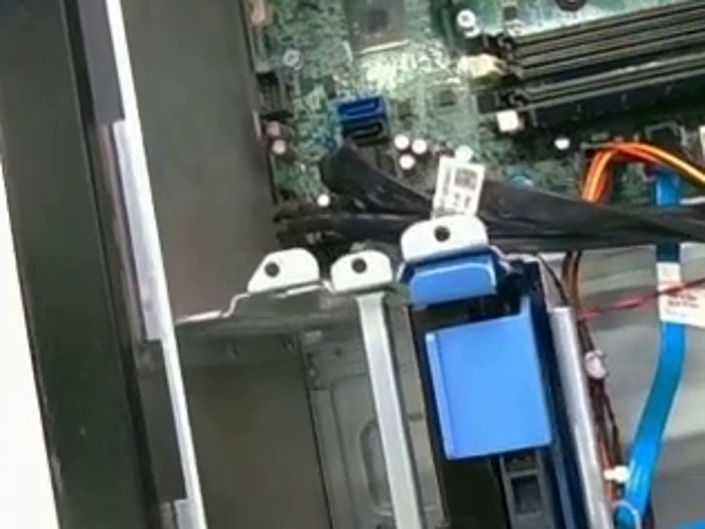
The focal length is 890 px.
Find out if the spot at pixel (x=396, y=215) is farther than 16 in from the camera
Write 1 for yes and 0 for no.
0
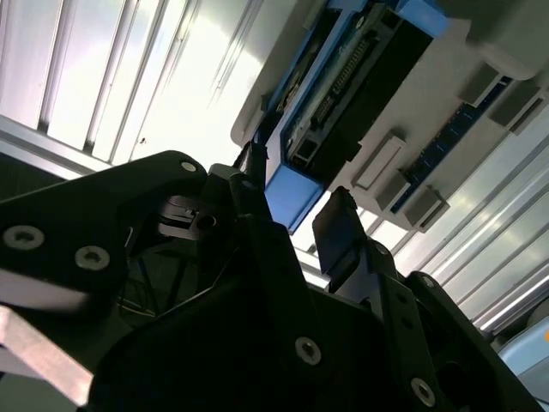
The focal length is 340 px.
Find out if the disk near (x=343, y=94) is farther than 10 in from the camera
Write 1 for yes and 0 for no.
0
